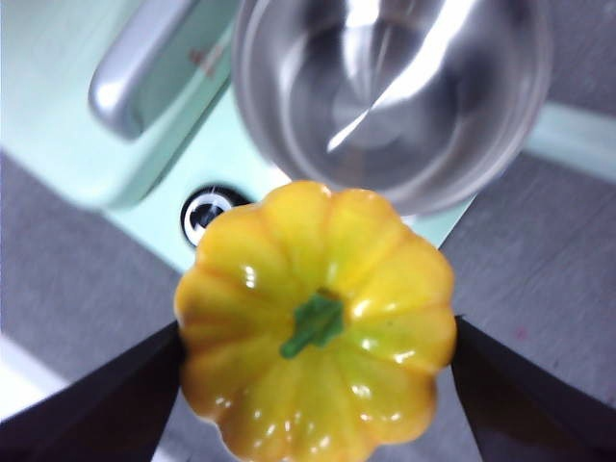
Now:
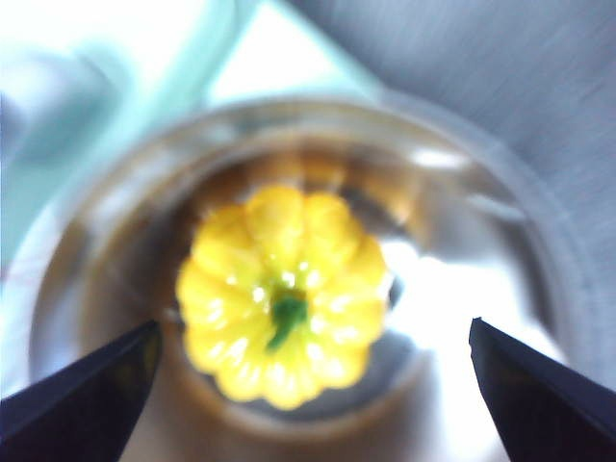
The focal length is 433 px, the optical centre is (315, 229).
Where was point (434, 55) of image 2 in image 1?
out of view
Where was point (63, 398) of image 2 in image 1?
on the gripper
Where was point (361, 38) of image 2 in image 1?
out of view
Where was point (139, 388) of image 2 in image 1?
on the gripper
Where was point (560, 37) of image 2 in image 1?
out of view
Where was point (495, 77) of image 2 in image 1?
out of view
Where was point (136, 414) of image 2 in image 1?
on the gripper
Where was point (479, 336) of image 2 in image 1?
on the gripper
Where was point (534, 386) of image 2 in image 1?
on the gripper
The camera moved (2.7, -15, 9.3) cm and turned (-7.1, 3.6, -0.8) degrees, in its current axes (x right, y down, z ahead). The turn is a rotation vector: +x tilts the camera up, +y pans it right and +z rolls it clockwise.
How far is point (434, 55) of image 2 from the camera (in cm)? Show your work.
In image 1: out of view, so can't triangulate
Depth by eye ≈ 23.6 cm
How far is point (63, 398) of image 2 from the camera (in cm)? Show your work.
In image 1: it moves with the camera, so can't triangulate
Depth by eye ≈ 8.2 cm
